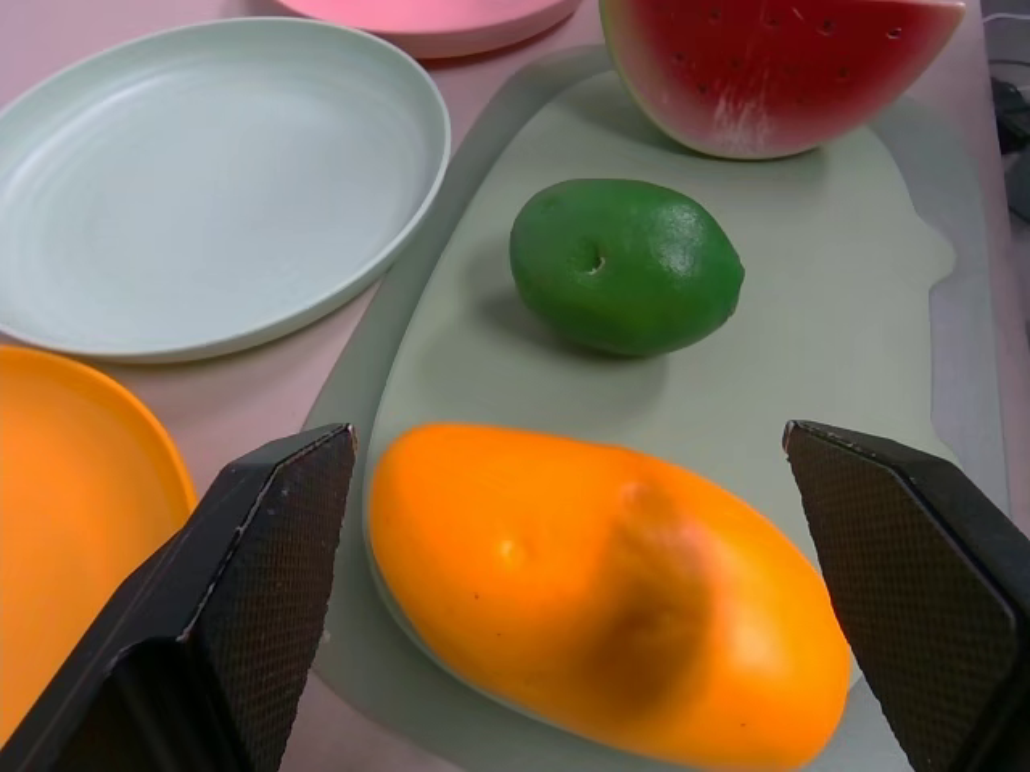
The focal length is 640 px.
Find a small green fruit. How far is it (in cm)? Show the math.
Position in the image: (623, 264)
Edges: (510, 267), (742, 267)
Size in the image = 742 - 510 = 232 px
Real size: about 6.2 cm
Distance from the camera = focal length * real size / size in the image = 640 * 6.2 / 232 = 17.1 cm
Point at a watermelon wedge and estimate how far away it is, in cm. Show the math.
Position in the image: (742, 79)
Edges: (623, 79), (914, 79)
Size in the image = 914 - 623 = 291 px
Real size: about 10.1 cm
Distance from the camera = focal length * real size / size in the image = 640 * 10.1 / 291 = 22.2 cm
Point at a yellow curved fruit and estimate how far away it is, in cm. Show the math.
Position in the image: (605, 591)
Edges: (558, 724), (657, 461)
Size in the image = sqrt((657 - 558)^2 + (724 - 461)^2) = 281 px
Real size: about 5.2 cm
Distance from the camera = focal length * real size / size in the image = 640 * 5.2 / 281 = 11.8 cm
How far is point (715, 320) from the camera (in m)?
0.171
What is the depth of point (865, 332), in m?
0.203
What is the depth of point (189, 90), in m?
0.290
